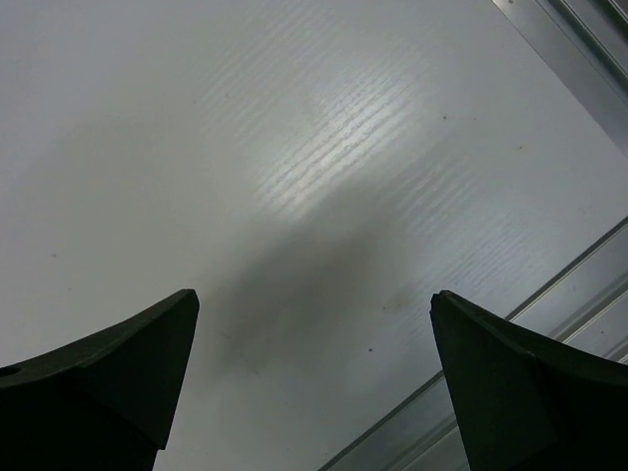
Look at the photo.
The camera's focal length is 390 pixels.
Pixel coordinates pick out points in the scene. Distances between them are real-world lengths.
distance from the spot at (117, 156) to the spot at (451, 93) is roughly 17.1 cm
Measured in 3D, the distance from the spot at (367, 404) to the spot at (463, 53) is 18.5 cm.
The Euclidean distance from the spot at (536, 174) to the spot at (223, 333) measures 18.0 cm.
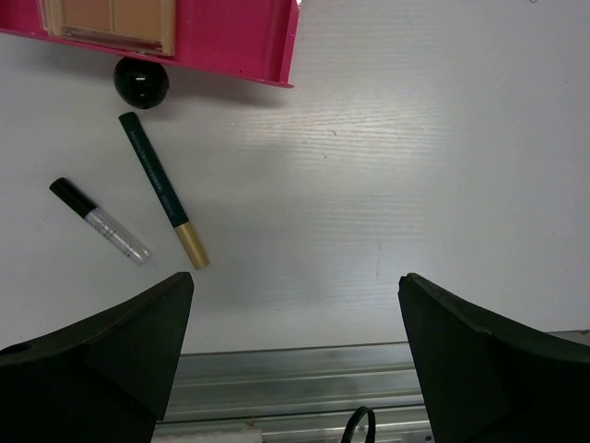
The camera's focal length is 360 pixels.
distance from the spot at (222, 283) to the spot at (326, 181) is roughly 12.4 cm
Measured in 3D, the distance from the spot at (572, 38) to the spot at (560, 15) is 2.1 cm.
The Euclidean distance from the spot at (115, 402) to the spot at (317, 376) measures 27.5 cm.
